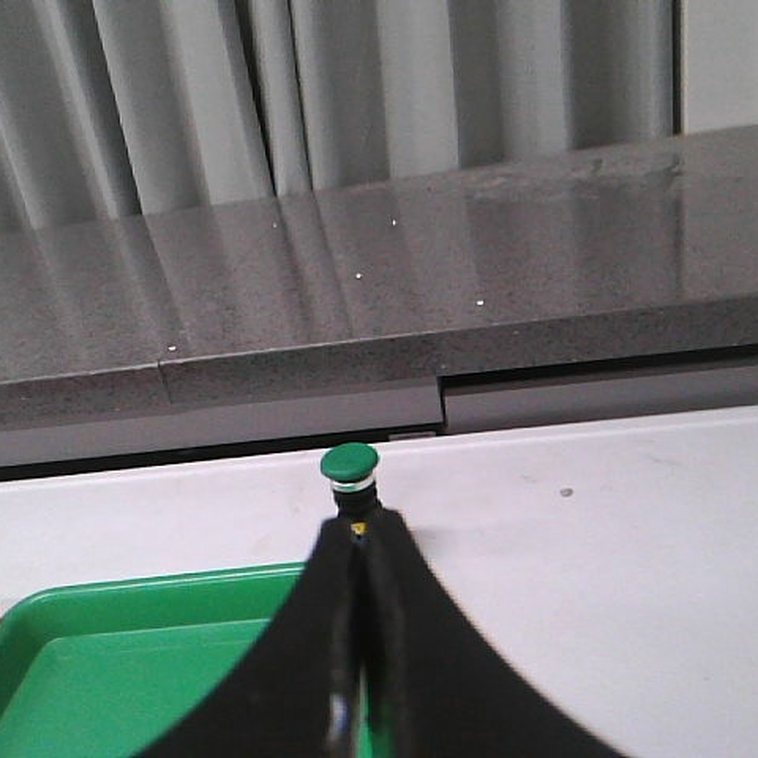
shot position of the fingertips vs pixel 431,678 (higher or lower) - Higher
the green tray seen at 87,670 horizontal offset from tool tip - Left by 6.4 inches
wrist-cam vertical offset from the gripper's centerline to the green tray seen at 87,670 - Down by 10.5 inches
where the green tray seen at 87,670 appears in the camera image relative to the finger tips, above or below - Below
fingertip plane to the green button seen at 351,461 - 12.9 inches
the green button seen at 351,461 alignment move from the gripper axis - Left by 0.2 inches, down by 6.1 inches
